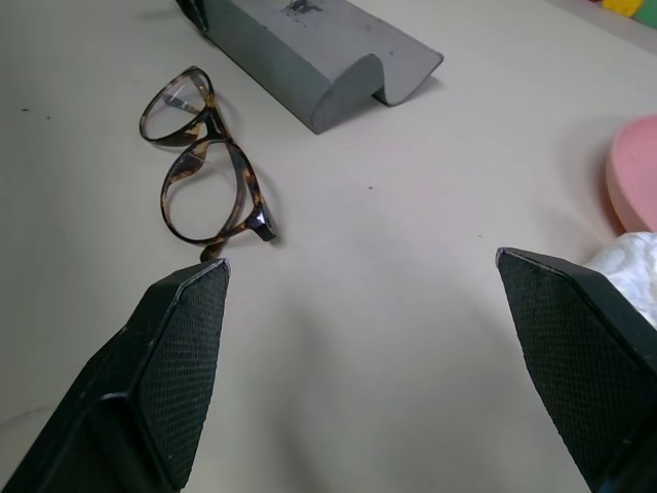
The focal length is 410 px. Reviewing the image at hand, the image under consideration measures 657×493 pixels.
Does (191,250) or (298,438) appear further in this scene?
(191,250)

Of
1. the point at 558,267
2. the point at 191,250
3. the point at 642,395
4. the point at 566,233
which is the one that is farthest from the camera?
the point at 566,233

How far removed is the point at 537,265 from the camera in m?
0.084

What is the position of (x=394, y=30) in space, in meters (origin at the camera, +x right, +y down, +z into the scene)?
(0.050, -0.156, 0.296)

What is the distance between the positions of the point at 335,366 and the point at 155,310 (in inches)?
3.95

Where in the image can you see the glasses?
(204, 168)

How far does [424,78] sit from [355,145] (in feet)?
0.291

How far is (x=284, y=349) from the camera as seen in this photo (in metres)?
0.156

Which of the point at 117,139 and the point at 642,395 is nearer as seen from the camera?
the point at 642,395

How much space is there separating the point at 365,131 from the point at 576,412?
0.213 metres

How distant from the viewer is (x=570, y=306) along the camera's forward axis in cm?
7.2

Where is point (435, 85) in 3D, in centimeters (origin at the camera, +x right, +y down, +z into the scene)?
(8.4, -12.0, 31.1)

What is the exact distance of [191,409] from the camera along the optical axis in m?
0.074

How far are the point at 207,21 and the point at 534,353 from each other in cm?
28.7

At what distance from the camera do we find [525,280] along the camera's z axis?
89 mm

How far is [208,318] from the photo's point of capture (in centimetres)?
8.6

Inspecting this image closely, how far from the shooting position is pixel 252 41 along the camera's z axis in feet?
0.830

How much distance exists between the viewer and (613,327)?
0.207 feet
